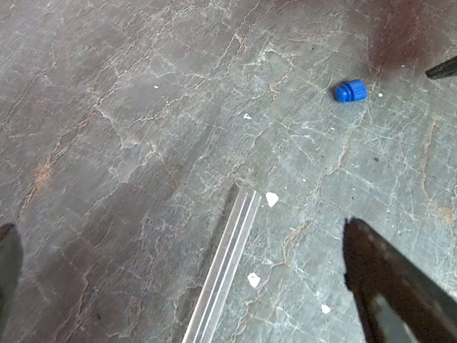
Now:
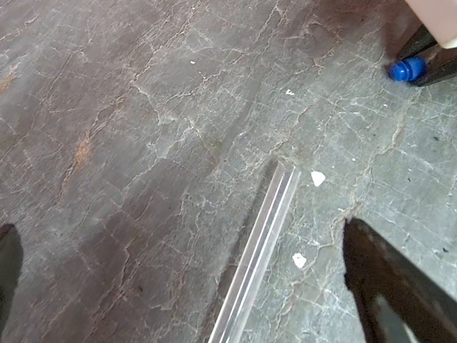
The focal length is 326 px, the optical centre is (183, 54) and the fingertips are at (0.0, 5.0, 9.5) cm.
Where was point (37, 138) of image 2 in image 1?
out of view
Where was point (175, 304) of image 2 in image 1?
[133, 331]
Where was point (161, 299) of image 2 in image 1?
[119, 327]
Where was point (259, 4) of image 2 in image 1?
[220, 32]
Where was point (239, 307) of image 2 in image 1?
[204, 328]
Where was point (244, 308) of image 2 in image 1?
[209, 329]
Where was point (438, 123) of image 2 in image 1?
[378, 145]
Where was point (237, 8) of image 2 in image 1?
[199, 35]
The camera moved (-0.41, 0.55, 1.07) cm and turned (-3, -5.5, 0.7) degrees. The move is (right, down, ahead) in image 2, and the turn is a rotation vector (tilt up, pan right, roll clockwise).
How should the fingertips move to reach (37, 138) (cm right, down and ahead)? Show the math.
Match in image 1: out of view, so can't triangulate
Estimated depth ≈ 25.7 cm
Right of the camera ≈ -11.5 cm
Down from the camera ≈ 6.2 cm
From the fingertips = (right, down, depth) − fingertips = (-11.5, 6.2, 25.7) − (0.0, 5.0, 9.5) = (-11.5, 1.2, 16.2) cm
Would closing now pinch that exact spot? no
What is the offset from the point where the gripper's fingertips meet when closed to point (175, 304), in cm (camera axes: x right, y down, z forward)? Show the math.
Match in image 1: (133, 331)
Lens distortion: small
Without the rotation = (133, 331) rotated by (3, 5.5, -0.7) degrees = (169, 301)
Shift in x = 169 − 175 = -6 px, too small to triangulate
Estimated depth ≈ 19.3 cm
Right of the camera ≈ -0.5 cm
Down from the camera ≈ 13.9 cm
From the fingertips = (right, down, depth) − fingertips = (-0.5, 13.9, 19.3) − (0.0, 5.0, 9.5) = (-0.5, 8.9, 9.8) cm
Would closing now pinch that exact spot? no
